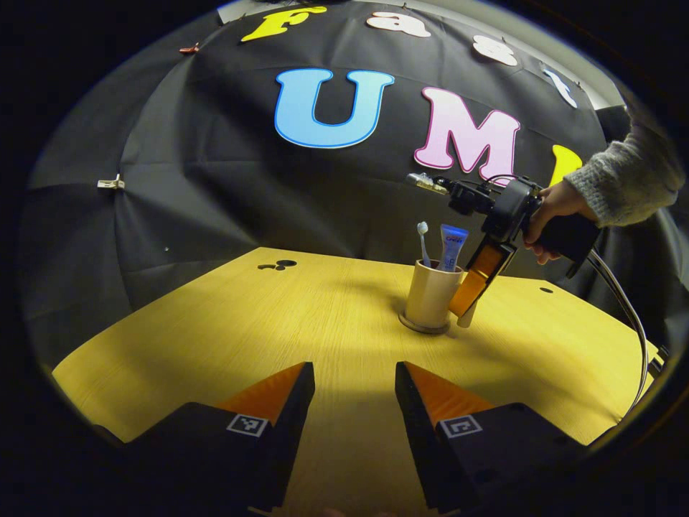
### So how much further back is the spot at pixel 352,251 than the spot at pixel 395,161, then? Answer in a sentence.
Measured from the camera, the spot at pixel 352,251 sits behind the spot at pixel 395,161 by 15.7 cm.

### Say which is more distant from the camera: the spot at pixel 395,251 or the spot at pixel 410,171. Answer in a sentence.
From the camera's viewpoint, the farther of the spot at pixel 395,251 and the spot at pixel 410,171 is the spot at pixel 395,251.

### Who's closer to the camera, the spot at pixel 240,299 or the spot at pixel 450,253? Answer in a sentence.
The nearer to the camera, of the spot at pixel 240,299 and the spot at pixel 450,253, is the spot at pixel 450,253.

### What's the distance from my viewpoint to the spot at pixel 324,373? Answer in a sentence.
The z-distance from the camera to the spot at pixel 324,373 is 22.6 cm.

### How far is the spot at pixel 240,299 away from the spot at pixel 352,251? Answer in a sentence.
The straight-line distance between the spot at pixel 240,299 and the spot at pixel 352,251 is 41.0 cm.

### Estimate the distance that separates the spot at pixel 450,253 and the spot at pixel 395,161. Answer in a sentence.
distance from the spot at pixel 450,253 to the spot at pixel 395,161 is roughly 36.6 cm

